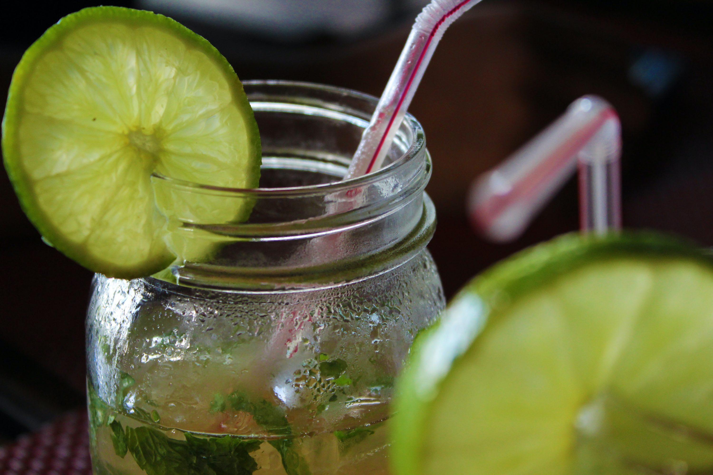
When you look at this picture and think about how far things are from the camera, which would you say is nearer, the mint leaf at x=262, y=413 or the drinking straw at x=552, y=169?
drinking straw
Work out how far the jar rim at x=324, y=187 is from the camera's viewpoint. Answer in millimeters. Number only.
296
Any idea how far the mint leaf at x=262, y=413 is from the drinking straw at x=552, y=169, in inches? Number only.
4.1
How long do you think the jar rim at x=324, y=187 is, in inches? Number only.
2.7
